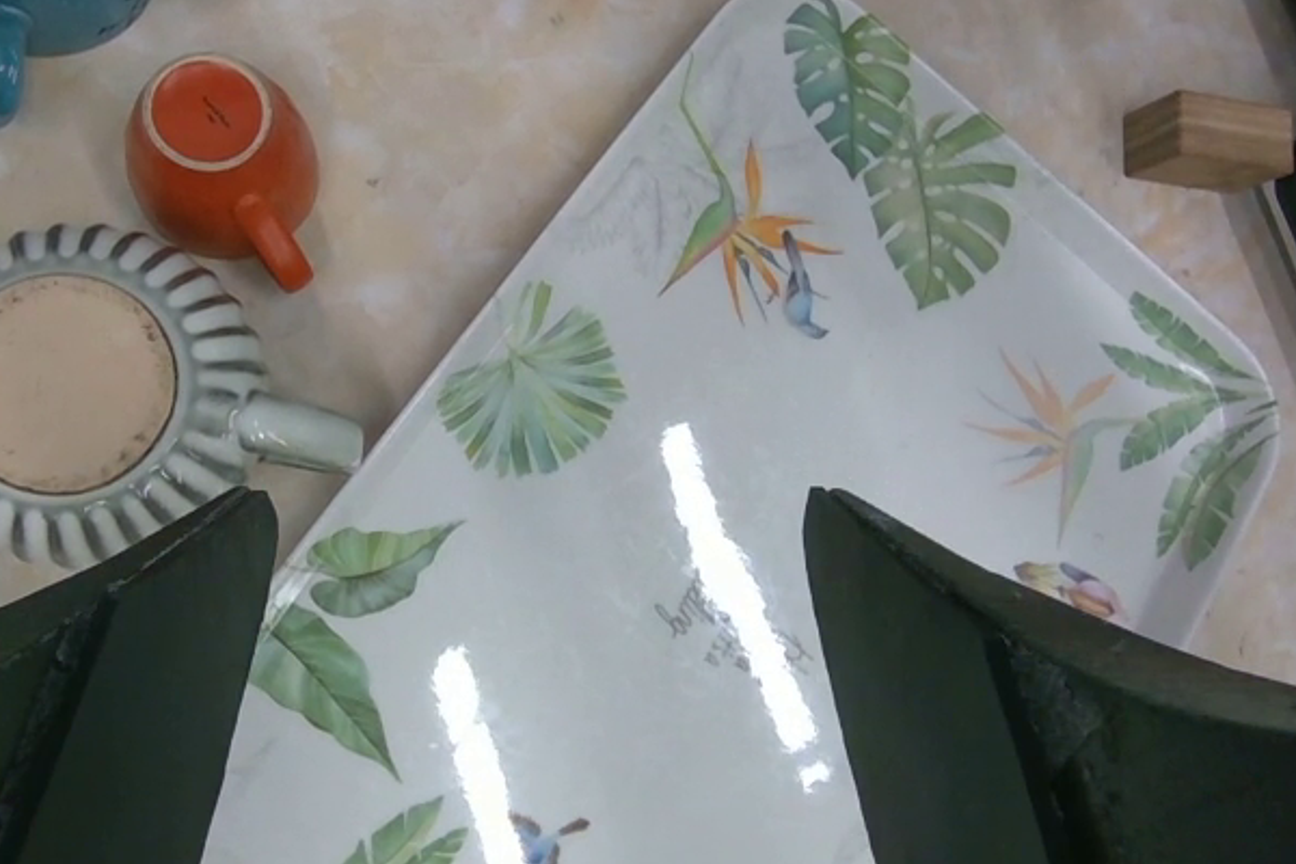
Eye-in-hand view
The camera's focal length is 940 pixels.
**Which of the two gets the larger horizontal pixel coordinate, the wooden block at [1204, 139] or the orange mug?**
the wooden block

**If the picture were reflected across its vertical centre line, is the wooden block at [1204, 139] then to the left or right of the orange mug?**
left

